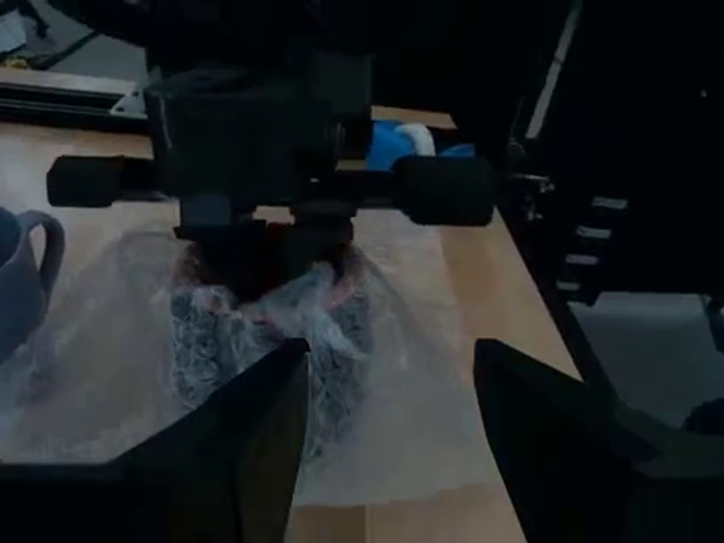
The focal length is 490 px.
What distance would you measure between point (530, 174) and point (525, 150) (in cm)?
3.4

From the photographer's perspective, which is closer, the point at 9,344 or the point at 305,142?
the point at 305,142

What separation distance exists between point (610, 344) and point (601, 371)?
4.267 feet

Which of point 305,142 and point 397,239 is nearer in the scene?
point 305,142

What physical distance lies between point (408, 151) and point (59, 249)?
1.124ft

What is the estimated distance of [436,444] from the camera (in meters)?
0.286

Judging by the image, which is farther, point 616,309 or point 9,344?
point 616,309

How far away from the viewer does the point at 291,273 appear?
214mm

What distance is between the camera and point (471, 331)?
37.6 cm

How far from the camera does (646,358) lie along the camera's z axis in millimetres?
1485

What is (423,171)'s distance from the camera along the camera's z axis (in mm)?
201

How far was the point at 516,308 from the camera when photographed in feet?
1.334

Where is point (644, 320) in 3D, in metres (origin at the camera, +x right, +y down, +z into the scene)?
(0.926, 0.161, 1.624)

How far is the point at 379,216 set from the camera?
0.493m

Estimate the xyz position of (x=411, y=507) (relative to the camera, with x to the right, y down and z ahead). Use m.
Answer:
(0.026, 0.125, 0.258)

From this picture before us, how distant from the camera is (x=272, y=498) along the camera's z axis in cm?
7.4

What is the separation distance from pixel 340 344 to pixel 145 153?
44.5cm
